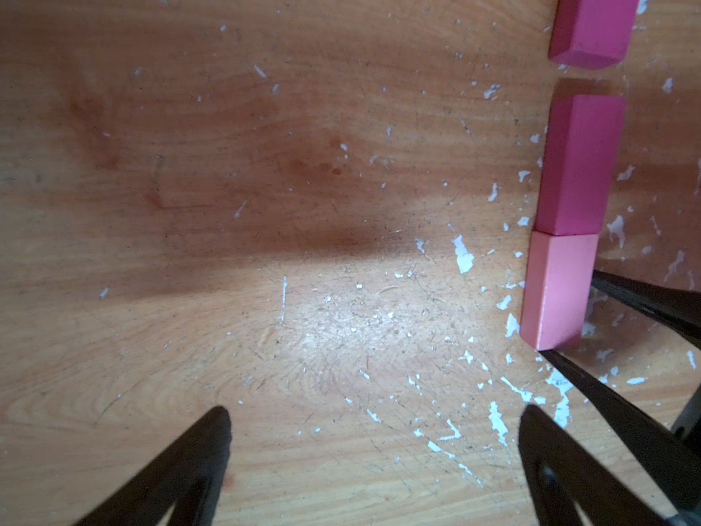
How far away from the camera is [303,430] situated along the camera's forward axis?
0.545ft

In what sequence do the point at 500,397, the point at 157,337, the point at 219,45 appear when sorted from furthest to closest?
the point at 500,397, the point at 157,337, the point at 219,45

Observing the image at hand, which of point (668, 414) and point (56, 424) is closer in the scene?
point (56, 424)

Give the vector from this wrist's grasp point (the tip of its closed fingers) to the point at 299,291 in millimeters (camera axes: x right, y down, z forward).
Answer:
(-32, -35, 48)

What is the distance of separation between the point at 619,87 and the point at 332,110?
0.470ft

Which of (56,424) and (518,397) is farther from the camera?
(518,397)

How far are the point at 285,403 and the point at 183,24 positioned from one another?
0.161m

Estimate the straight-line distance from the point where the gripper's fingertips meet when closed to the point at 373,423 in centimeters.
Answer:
8.4

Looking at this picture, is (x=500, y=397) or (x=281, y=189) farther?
(x=500, y=397)

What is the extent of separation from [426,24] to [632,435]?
0.686 ft

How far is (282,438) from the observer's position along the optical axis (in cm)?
16.6

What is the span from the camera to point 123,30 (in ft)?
0.363

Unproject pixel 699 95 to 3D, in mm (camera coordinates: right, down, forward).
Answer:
(187, -84, 139)

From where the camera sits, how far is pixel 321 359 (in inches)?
6.14

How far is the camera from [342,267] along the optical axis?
0.144 meters

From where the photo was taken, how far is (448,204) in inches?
5.53

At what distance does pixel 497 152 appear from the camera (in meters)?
0.135

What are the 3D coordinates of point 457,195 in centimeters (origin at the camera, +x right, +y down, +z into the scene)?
(5.3, -3.1, 14.0)

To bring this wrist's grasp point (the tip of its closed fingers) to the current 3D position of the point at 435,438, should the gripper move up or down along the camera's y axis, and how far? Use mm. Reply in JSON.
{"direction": "down", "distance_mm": 53}

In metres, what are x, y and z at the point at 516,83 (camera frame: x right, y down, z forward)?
(0.077, -0.077, 0.128)

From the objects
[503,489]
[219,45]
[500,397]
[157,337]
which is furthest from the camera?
[503,489]

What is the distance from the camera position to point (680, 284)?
0.172m

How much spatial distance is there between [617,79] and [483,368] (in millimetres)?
158

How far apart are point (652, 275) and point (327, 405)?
0.687ft

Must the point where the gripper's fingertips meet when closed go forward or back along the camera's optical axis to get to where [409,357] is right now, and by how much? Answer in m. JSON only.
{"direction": "forward", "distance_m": 0.065}

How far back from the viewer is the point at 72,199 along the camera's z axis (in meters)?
0.124

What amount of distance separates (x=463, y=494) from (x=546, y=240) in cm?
16.7
